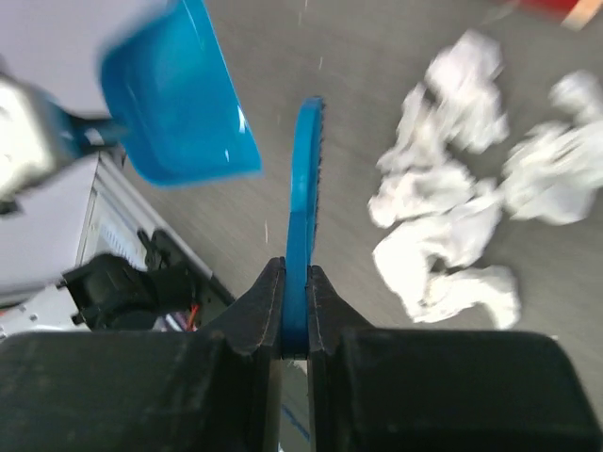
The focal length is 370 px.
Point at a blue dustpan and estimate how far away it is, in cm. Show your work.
Position in the image: (166, 84)
Edges: (144, 25), (202, 181)
Apparent size = sqrt((202 - 144)^2 + (181 - 25)^2) = 166 px
Physical size: about 12.1 cm
Distance = focal length * physical size / apparent size = 370 * 12.1 / 166 = 27.0 cm
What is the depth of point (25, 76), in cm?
49.8
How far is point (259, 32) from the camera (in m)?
0.402
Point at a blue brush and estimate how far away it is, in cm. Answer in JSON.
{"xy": [308, 127], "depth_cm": 16.4}
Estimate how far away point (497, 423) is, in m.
0.030
